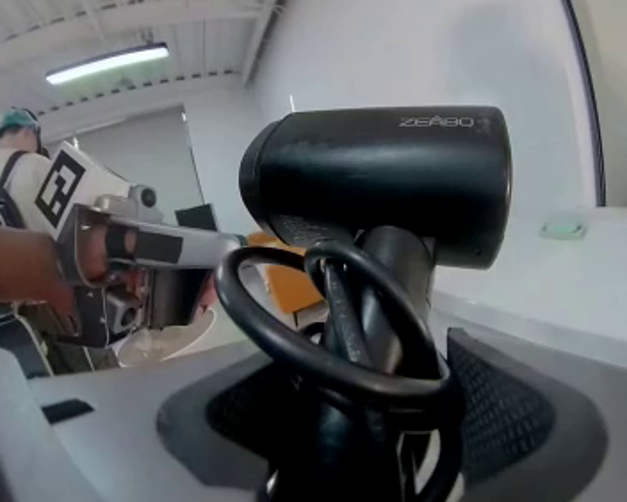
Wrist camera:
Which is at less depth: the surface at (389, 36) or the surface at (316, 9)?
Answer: The surface at (389, 36).
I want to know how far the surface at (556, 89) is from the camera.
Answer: Around 44.0 cm.
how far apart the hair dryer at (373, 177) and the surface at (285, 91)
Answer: Around 275.7 cm.
